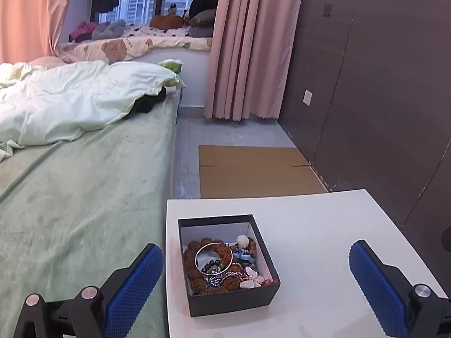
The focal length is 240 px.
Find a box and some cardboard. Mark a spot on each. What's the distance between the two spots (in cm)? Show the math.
Box: pixel (225, 228), depth: about 33.5 cm
Cardboard: pixel (230, 171), depth: about 133.5 cm
Gap in the image plane: about 14.7 cm
Depth gap = 133.5 - 33.5 = 100.0 cm
Distance = sqrt(gap in the image plane^2 + depth gap^2) = sqrt(14.7^2 + 100.0^2) = 101.1 cm
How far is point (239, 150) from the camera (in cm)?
154.6
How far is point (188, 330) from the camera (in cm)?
23.1
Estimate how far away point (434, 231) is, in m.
0.63
